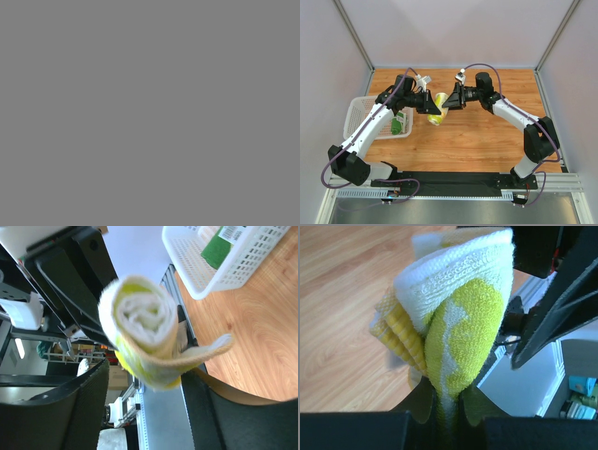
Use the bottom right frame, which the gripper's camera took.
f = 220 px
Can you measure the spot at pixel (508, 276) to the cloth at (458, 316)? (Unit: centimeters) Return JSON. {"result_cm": 2.4}
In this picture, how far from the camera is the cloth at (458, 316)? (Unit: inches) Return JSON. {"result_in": 3.1}
